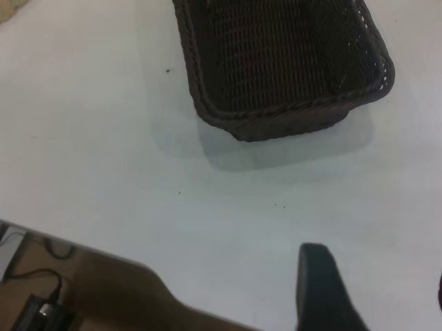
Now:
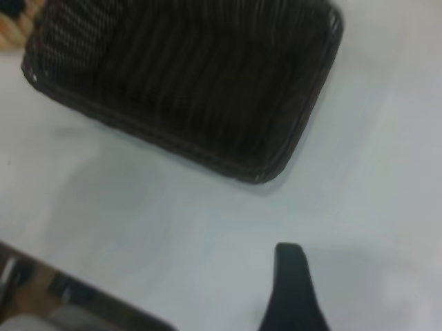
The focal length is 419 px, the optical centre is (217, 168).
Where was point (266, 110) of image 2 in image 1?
[228, 64]
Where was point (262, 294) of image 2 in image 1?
[237, 227]
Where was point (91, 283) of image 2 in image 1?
[49, 235]
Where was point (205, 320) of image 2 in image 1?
[178, 258]
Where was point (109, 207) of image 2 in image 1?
[71, 160]
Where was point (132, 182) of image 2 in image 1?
[97, 135]
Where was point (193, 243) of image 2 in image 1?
[162, 186]
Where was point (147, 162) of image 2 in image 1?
[112, 116]
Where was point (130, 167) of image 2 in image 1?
[95, 122]
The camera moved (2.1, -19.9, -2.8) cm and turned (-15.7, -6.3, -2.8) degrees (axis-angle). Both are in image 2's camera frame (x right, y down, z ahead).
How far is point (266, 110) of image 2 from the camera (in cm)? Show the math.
Match in image 1: (228, 64)
Lens distortion: small
With the camera's turn undone = (228, 64) rotated by (15.7, 6.3, 2.8) degrees = (288, -70)
Shift in y = -70 - 110 = -180 px
Pixels from centre = -70 - 168 = -238 px
Depth = (focal length * move down - pixels from centre * move ahead) / shift = (419 * (-19.9) - (-238) * (-2.8)) / (-180) = (-8338.1 - 666.4) / (-180) = -9004.5 / (-180) = 50.0 cm
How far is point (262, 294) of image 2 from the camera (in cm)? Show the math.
Match in image 1: (237, 227)
Lens distortion: small
With the camera's turn undone = (237, 227) rotated by (15.7, 6.3, 2.8) degrees = (284, 113)
Shift in y = 113 - 294 = -181 px
Pixels from centre = 113 - 168 = -55 px
Depth = (focal length * move down - pixels from centre * move ahead) / shift = (419 * (-19.9) - (-55) * (-2.8)) / (-181) = (-8338.1 - 154) / (-181) = -8492.1 / (-181) = 46.9 cm
